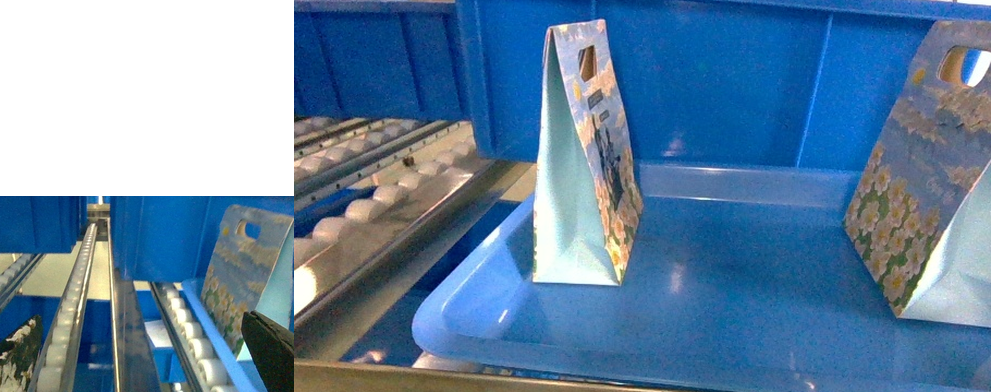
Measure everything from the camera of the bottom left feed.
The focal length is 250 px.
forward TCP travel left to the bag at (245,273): 152 mm
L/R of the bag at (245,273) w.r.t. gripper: Right
